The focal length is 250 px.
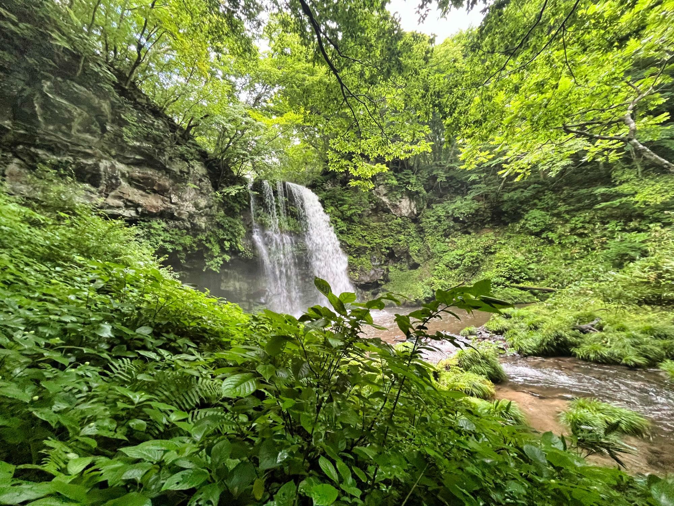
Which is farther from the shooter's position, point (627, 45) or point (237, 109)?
point (237, 109)

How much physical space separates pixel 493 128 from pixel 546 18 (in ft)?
5.07

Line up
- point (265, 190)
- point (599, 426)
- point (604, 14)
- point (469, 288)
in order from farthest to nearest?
point (265, 190) → point (604, 14) → point (599, 426) → point (469, 288)

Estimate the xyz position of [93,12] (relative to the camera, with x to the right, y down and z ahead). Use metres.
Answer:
(-5.50, -5.43, 5.58)

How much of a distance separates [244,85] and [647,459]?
13.0 metres

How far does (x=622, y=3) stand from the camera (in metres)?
3.07

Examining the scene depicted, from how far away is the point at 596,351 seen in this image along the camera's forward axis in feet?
14.2

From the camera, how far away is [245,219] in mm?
9969

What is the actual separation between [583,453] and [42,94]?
33.2 ft

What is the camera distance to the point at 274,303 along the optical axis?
10.4 m

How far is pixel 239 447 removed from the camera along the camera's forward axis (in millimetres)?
648

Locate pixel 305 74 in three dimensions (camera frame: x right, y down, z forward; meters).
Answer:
(-1.24, -7.06, 9.77)

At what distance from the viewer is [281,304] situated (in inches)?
415

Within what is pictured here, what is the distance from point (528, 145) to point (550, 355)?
15.5 feet

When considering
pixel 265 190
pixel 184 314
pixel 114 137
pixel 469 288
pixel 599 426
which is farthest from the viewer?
pixel 265 190

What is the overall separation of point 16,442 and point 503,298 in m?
11.9

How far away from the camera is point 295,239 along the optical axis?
11.3 m

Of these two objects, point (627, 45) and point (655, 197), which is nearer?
point (627, 45)

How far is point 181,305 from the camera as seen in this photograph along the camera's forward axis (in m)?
1.75

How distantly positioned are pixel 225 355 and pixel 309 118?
208 inches

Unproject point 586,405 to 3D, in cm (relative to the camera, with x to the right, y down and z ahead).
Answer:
(283, 174, 281)

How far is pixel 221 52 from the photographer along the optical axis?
5043mm
